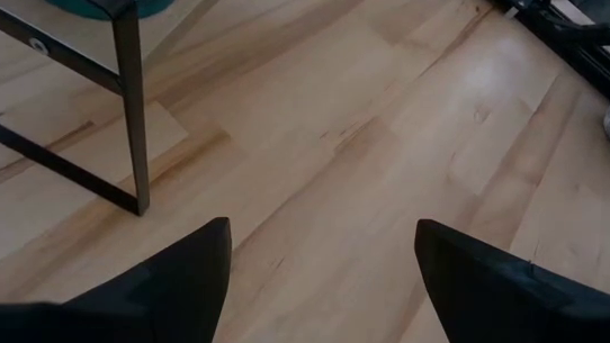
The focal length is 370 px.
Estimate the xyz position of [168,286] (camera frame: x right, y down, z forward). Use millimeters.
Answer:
(-24, 20, 64)

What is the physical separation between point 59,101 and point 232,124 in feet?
0.437

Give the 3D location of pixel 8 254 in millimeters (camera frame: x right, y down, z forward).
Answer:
(-185, 52, 220)

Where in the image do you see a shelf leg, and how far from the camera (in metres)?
[132, 115], 0.154 metres

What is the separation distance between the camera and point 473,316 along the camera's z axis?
0.261 feet

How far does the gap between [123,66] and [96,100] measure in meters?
0.186

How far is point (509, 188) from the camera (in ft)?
1.325

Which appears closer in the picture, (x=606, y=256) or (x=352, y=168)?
(x=352, y=168)

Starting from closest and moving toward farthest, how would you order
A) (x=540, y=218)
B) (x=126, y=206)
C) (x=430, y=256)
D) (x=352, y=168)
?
(x=430, y=256) → (x=126, y=206) → (x=352, y=168) → (x=540, y=218)

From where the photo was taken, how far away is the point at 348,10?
0.443m

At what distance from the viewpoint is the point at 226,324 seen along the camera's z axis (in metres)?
0.246

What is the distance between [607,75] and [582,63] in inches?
1.52

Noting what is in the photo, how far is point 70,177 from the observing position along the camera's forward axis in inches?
9.88

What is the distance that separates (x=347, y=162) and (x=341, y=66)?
11.7 centimetres

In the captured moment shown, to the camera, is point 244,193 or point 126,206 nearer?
point 126,206

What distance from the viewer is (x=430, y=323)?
300 millimetres

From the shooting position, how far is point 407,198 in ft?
1.139

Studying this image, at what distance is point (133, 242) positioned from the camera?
248 mm
